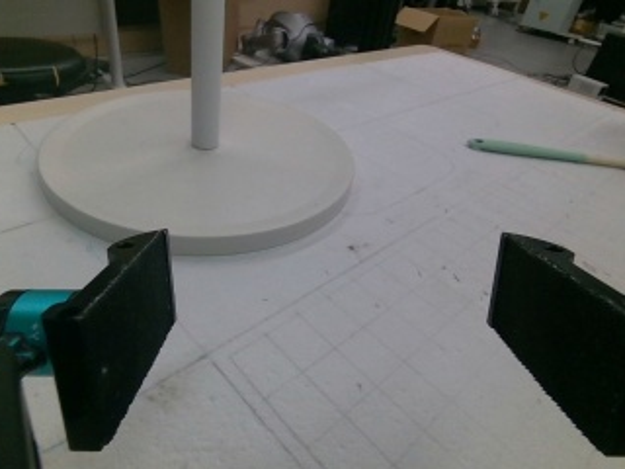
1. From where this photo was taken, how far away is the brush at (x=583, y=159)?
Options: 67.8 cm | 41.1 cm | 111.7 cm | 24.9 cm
41.1 cm
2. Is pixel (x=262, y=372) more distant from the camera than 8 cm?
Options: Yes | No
Yes
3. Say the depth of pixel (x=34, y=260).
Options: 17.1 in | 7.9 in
7.9 in
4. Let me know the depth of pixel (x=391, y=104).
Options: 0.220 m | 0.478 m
0.478 m
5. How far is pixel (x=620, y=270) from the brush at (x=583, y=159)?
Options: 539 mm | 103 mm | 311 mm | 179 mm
179 mm
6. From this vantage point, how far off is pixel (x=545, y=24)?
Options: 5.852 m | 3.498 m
3.498 m
